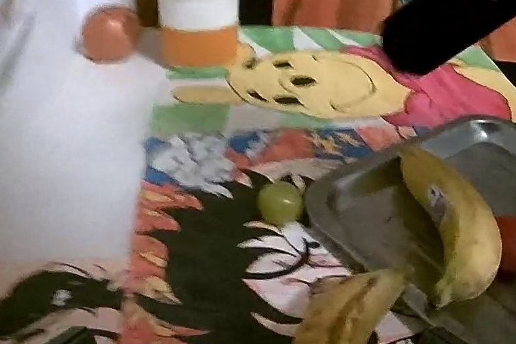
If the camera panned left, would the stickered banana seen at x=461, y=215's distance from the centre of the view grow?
Yes
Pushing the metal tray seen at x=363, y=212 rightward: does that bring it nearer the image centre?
No
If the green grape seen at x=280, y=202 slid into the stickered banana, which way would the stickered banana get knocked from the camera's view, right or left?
Right
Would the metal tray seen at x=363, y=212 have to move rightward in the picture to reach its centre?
No
